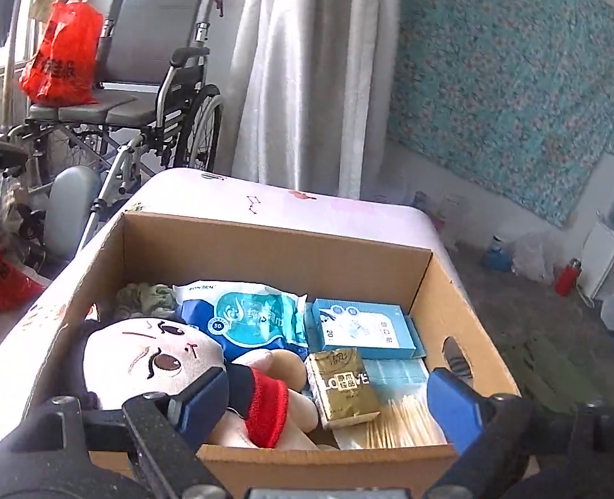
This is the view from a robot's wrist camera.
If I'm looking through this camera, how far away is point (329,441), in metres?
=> 0.369 metres
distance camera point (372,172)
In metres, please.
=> 1.176 metres
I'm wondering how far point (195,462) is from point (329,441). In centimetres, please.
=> 33.8 centimetres
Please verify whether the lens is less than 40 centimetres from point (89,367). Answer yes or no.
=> yes
